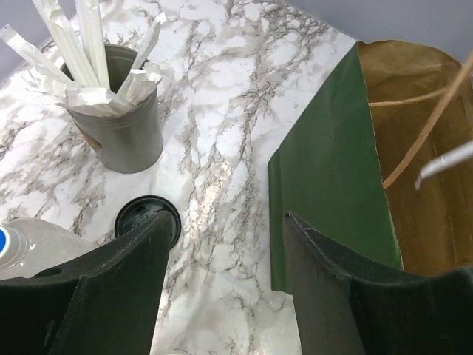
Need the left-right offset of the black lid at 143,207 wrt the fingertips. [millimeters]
For the black lid at 143,207: 134 millimeters to the left.

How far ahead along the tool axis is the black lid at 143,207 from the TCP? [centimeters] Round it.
Close to 16 centimeters.

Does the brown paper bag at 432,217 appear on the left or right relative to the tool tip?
Easy: right.

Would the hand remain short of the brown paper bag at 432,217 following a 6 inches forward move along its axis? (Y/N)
N

